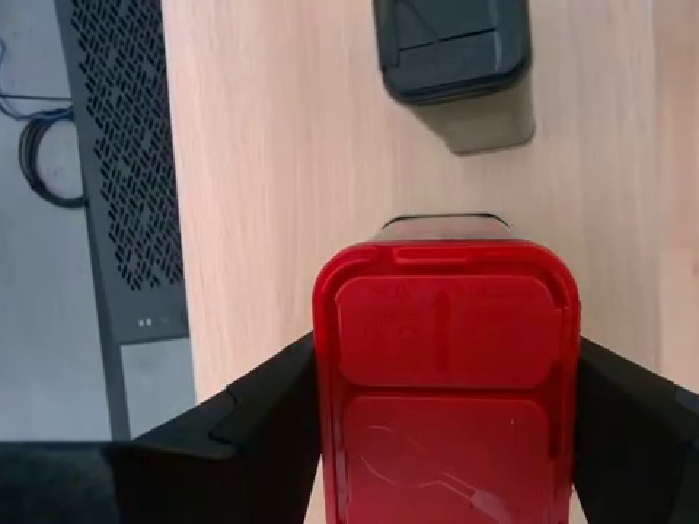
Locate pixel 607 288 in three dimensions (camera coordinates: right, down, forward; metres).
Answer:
(0.091, 0.009, 0.158)

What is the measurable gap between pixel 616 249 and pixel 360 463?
0.121m

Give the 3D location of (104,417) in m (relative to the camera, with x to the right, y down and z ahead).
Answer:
(-0.707, 0.451, 1.436)

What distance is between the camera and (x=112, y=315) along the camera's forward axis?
0.629 metres

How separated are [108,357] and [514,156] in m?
1.480

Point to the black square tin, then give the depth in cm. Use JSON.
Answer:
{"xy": [453, 66], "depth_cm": 9.4}

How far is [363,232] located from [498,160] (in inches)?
2.32

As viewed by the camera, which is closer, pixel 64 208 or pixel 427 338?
pixel 427 338

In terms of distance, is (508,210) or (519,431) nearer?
(519,431)

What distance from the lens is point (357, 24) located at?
0.185 metres

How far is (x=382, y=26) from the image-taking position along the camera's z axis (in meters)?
0.098

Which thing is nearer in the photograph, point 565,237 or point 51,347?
point 565,237

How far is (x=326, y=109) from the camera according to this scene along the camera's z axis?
19.2 cm

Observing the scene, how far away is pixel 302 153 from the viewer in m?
0.198

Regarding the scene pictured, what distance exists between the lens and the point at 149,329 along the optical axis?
1.995ft

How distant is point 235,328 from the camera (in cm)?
21.7

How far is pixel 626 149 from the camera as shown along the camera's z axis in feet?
0.500

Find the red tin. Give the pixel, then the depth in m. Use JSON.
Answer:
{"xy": [444, 382], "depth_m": 0.082}

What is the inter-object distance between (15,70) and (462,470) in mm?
1769
